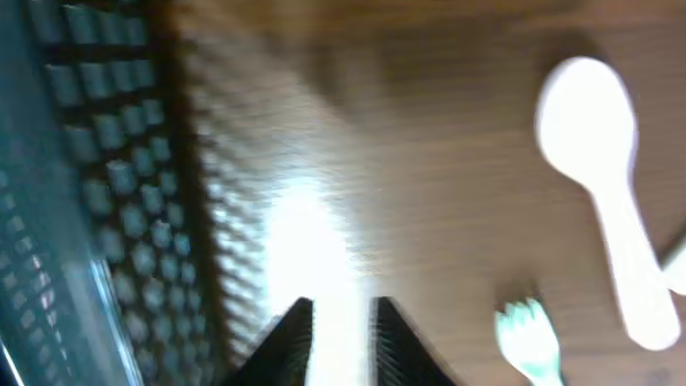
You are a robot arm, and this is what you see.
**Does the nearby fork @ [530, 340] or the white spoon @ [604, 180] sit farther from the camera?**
the nearby fork

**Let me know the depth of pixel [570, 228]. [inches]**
6.8 in

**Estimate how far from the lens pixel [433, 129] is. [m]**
0.153 m

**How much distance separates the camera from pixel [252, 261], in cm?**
17.0 cm

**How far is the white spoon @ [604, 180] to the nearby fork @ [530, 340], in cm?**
8.7 cm

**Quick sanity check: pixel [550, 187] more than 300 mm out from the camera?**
no

